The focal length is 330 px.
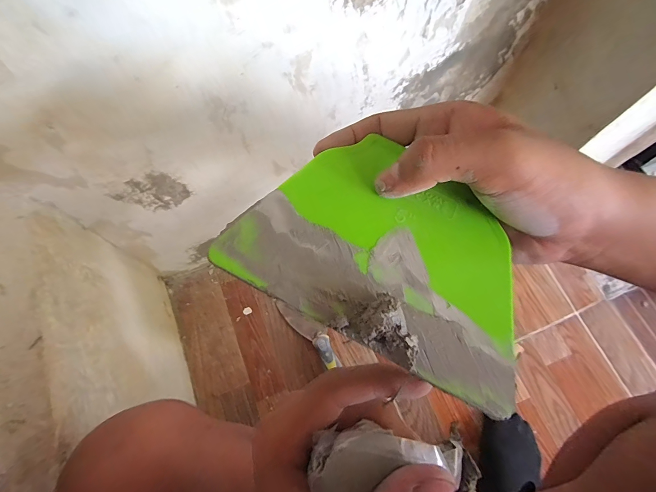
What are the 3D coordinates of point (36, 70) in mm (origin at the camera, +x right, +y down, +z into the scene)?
(-211, -127, 240)

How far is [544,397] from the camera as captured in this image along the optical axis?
0.60 meters

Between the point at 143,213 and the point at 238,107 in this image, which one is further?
the point at 143,213

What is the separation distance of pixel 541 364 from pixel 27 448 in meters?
0.73

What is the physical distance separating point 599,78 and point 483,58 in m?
0.13

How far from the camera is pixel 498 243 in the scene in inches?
6.22

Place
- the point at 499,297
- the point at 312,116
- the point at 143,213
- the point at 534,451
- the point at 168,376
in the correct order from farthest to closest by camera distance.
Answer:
the point at 534,451 > the point at 168,376 > the point at 143,213 > the point at 312,116 > the point at 499,297

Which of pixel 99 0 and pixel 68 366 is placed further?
pixel 68 366

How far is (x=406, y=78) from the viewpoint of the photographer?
39.4cm

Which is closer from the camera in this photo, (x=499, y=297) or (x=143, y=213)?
(x=499, y=297)

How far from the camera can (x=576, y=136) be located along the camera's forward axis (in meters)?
0.42

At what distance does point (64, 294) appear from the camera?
1.105 feet

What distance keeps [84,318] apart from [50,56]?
0.25 m

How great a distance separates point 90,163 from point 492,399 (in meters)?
0.40

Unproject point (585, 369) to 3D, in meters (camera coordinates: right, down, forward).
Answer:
(0.478, 0.229, 0.614)

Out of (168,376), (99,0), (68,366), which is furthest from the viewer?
(168,376)

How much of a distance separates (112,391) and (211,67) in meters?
0.34

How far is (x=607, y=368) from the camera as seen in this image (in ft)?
2.02

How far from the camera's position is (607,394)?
23.49 inches

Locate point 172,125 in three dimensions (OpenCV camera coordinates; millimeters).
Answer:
(-155, -120, 330)

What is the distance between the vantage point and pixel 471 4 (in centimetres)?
33.1

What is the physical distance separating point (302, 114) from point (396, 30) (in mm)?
127

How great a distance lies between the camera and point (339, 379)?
0.466ft
